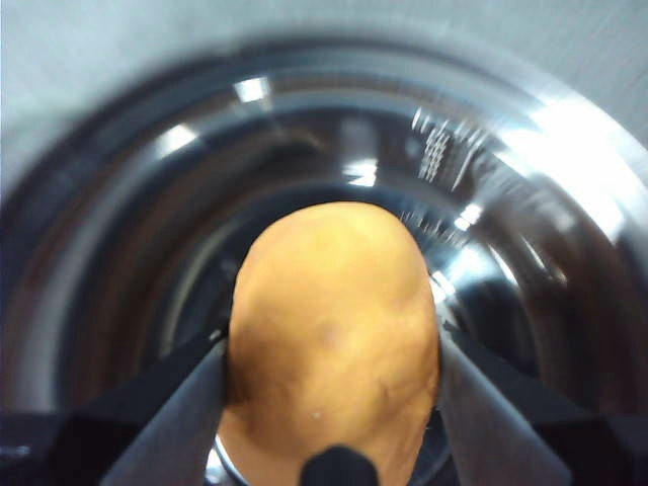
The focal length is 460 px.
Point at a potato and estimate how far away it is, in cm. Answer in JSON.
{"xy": [334, 324], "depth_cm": 9.7}
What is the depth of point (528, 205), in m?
0.18
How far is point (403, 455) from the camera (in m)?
0.10
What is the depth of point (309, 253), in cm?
10.3
